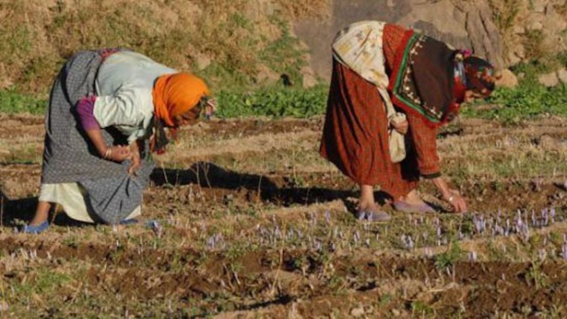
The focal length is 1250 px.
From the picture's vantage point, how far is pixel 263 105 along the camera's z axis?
15.8m

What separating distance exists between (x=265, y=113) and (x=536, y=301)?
999 centimetres

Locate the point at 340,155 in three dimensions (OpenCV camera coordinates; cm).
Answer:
(36, -3, 793)

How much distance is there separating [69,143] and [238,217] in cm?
122

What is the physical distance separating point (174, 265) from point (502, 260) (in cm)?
168

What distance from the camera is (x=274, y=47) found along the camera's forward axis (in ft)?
62.3

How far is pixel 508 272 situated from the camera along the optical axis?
6012 millimetres

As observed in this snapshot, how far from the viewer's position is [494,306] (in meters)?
5.50

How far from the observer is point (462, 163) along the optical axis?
10516mm

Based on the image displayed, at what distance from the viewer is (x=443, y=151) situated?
1112 centimetres

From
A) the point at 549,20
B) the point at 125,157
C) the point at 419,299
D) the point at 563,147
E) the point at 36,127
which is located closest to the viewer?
the point at 419,299

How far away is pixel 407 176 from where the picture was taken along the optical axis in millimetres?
8070

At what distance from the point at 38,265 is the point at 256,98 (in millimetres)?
9918

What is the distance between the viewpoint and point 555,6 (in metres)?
21.0

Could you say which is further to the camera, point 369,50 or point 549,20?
point 549,20

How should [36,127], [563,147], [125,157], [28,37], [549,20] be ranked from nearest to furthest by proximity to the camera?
[125,157] < [563,147] < [36,127] < [28,37] < [549,20]

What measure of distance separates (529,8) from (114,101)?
15075mm

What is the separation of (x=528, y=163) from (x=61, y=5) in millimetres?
9517

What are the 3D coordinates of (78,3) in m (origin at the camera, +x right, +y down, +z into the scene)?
(-2.93, -2.22, 17.91)

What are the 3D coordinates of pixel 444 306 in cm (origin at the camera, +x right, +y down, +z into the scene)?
(71, 65, 554)

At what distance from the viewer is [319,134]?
12.9 m

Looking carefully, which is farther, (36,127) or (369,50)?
(36,127)
